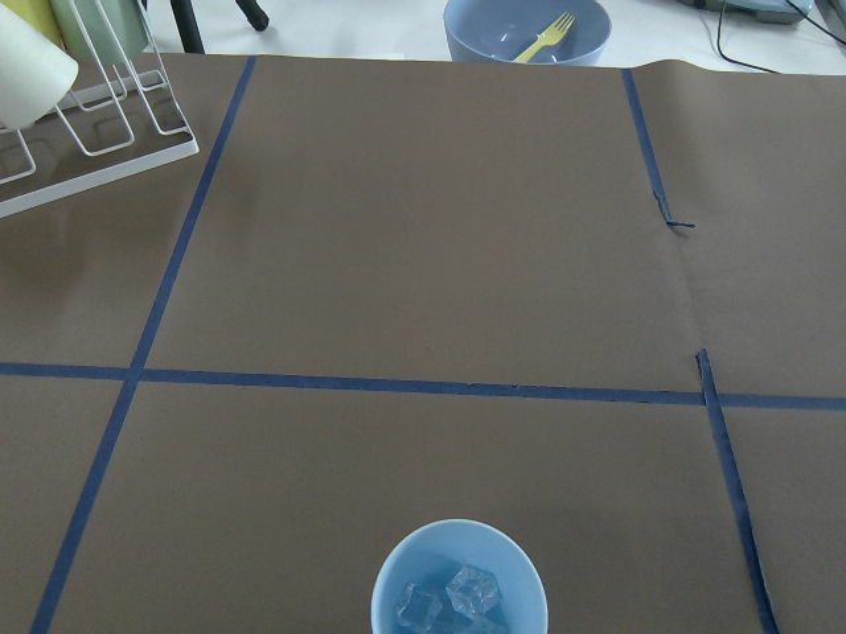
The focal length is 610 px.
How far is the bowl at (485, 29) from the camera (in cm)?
71.0
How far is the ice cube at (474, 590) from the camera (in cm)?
31.7
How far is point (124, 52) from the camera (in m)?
0.519
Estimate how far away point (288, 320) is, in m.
0.458
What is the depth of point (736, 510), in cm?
37.9
